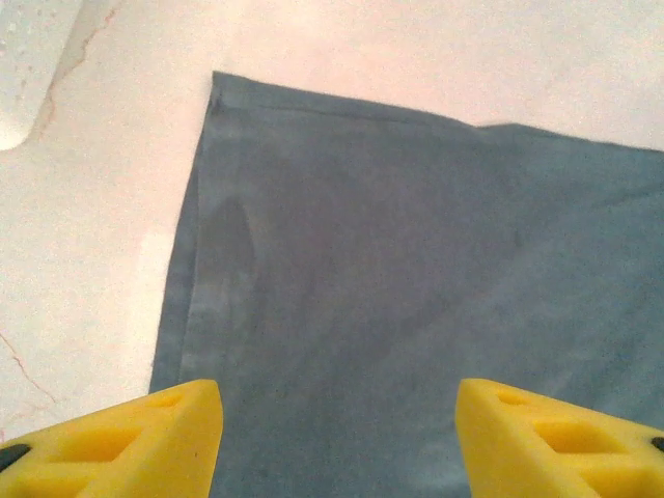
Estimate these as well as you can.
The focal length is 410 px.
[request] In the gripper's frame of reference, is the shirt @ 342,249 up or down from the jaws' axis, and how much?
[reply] Down 1.2 inches
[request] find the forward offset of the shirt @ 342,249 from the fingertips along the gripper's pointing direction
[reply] Roughly 5.7 inches
